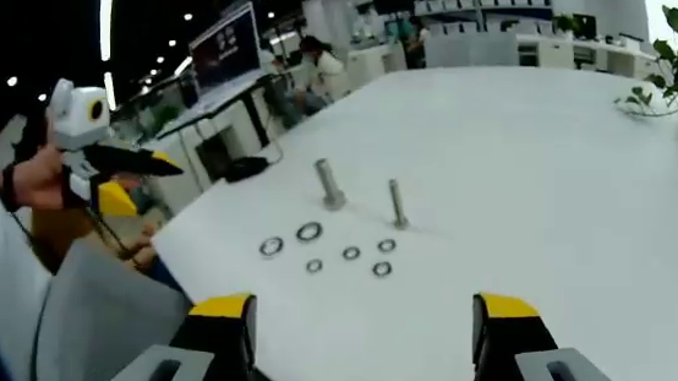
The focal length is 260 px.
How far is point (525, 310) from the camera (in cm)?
7.5
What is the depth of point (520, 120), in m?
0.434
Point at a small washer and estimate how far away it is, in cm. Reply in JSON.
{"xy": [382, 268], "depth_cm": 24.5}
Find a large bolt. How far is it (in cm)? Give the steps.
Pixel: (335, 199)
Opposite edges: (320, 159), (337, 208)
Apparent span = √((337 − 320)² + (208 − 159)²) = 52 px
True span ≈ 7.1 cm
Depth = focal length × true span ÷ apparent span = 260 × 7.1 ÷ 52 = 35.5 cm
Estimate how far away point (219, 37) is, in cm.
69.4
